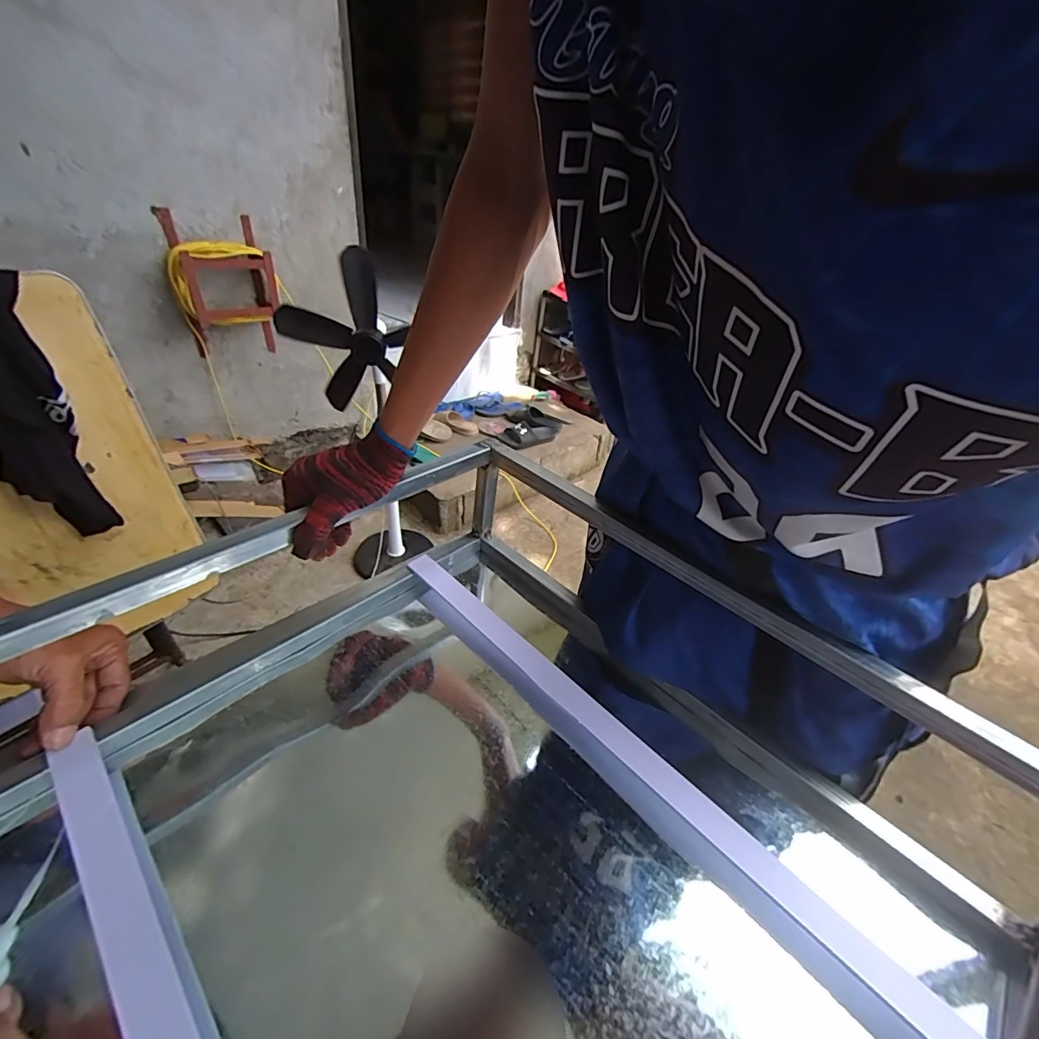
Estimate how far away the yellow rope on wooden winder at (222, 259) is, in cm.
151.2
